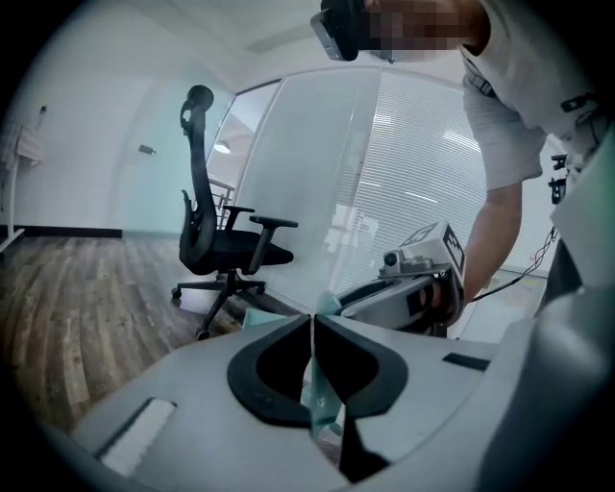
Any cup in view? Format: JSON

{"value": false}

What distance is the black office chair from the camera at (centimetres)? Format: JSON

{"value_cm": 65.2}

